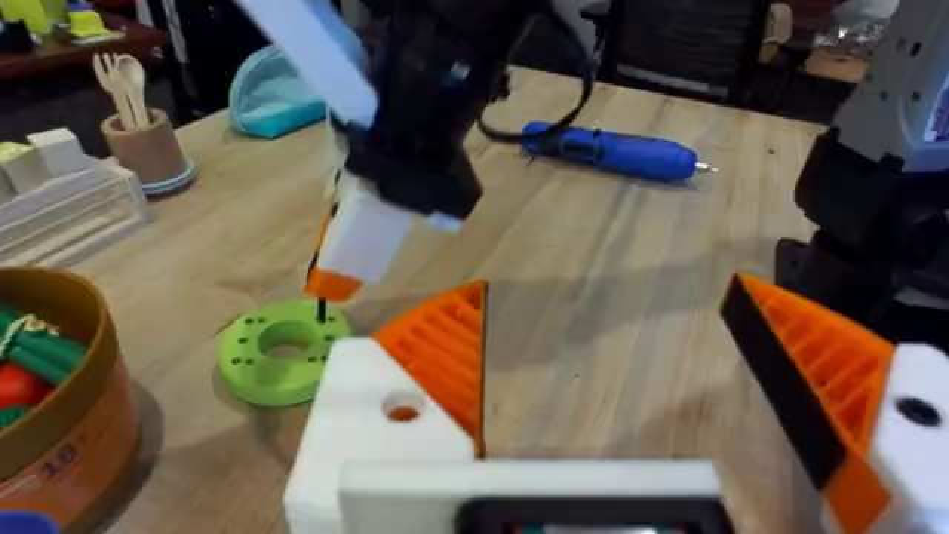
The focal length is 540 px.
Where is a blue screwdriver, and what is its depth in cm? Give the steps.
Location: (650, 157)
Edge pixels: (617, 171), (623, 134)
Apparent size = √((623 − 617)² + (171 − 134)²) = 37 px
True size ≈ 4.2 cm
Depth = focal length × true size / apparent size = 540 × 4.2 / 37 = 61.3 cm
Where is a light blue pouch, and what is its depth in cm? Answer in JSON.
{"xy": [275, 104], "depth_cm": 65.9}
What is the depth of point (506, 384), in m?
0.374
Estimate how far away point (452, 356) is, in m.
0.171
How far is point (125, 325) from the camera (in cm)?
39.9
